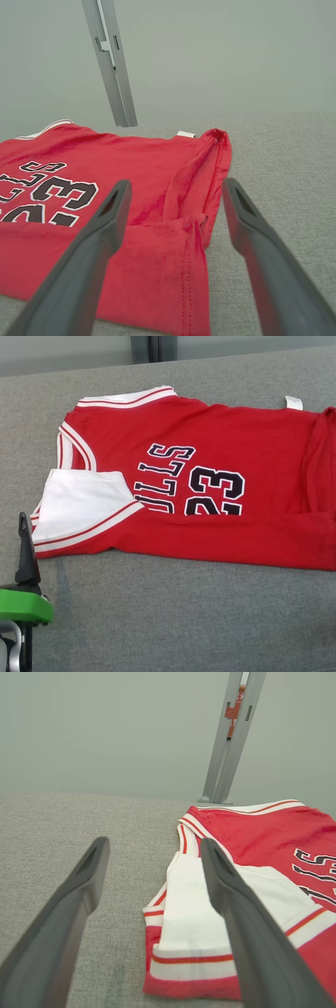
From the camera's viewpoint, the closer of the spot at x=86, y=765 and the spot at x=267, y=690 is the spot at x=267, y=690.
Seen from the camera, the spot at x=88, y=703 lies at a depth of 536 millimetres.
The estimated depth of the spot at x=150, y=944 from the camera is 170 millimetres.
The distance from the camera to the spot at x=242, y=809 comes out to 339 millimetres.
From the lens, the spot at x=201, y=748 is about 622 millimetres away.
In this image, the depth of the spot at x=249, y=804 is roughly 728 millimetres.
The 3D distance between the spot at x=242, y=809 and the spot at x=88, y=703 comes to 467 millimetres.
